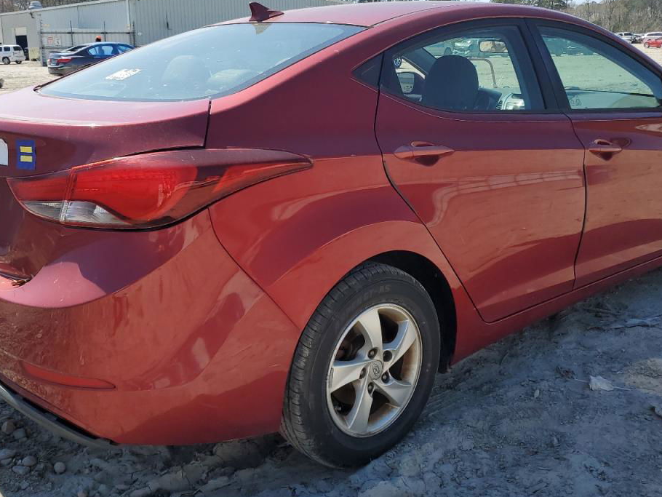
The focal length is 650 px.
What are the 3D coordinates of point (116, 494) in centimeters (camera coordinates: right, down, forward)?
(-77, 88, 239)

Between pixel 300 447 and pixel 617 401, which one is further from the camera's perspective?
pixel 617 401

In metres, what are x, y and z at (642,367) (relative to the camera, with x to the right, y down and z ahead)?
(1.49, 0.57, 3.15)

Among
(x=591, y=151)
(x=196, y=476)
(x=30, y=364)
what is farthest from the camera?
(x=591, y=151)

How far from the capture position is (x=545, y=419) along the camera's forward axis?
2745 millimetres

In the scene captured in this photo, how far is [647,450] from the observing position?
8.35ft

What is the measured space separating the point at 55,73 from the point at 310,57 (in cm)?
3122

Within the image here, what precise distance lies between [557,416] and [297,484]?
44.7 inches

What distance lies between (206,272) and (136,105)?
2.11 ft

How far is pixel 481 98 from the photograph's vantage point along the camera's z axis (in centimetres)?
269

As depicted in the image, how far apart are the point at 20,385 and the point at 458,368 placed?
1.99 m

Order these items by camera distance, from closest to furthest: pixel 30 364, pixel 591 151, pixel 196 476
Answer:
pixel 30 364 < pixel 196 476 < pixel 591 151

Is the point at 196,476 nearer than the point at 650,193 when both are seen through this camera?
Yes

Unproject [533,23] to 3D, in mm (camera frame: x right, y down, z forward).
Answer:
(953, -1057, 3000)

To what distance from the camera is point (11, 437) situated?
2693 mm

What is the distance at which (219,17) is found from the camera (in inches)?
1874

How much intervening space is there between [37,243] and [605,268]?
2.65m

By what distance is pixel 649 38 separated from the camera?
6769 cm

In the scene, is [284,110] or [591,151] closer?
[284,110]

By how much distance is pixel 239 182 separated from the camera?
6.22 ft

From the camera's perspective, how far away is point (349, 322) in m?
2.20

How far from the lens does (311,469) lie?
2505 millimetres

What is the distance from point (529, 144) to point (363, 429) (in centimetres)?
135
